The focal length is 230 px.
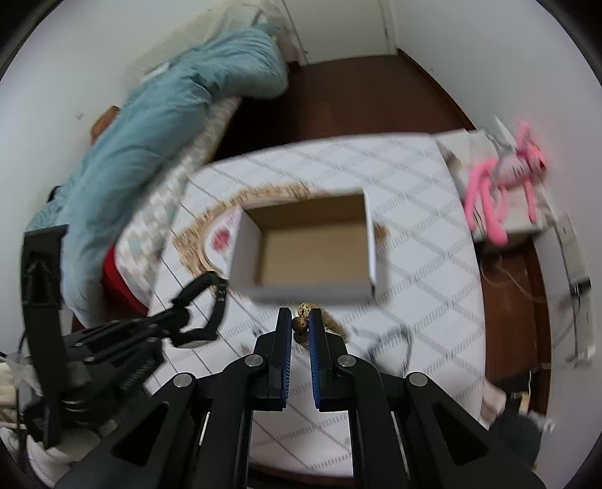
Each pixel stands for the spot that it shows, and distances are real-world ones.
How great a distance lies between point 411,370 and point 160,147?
2.295ft

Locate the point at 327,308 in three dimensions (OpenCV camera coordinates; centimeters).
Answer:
(3.8, 7.0, 30.0)

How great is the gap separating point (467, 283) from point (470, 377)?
126 mm

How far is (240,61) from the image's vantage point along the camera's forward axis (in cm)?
75.5

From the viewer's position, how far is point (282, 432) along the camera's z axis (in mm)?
243

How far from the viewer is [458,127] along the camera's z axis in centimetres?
89.8

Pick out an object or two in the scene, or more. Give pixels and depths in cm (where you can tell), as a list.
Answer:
- watch (214, 312)
- pink plush toy (503, 180)
- tan wooden bead bracelet (302, 319)
- box (308, 291): 27.2 cm
- thin metal chain (391, 339)

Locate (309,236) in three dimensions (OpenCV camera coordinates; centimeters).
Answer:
(1.4, -2.8, 34.8)

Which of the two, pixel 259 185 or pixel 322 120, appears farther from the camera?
pixel 322 120

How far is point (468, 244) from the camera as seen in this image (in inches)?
10.62

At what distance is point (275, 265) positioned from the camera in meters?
0.35

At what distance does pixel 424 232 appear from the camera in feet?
0.98

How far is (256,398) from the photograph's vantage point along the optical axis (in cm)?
6.5

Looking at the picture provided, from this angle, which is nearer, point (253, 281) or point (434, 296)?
point (434, 296)

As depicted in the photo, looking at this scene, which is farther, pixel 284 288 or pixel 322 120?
pixel 322 120

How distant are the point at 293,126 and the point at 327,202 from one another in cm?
113.9

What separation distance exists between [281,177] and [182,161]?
0.34 meters

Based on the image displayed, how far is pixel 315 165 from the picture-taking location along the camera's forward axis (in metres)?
0.41
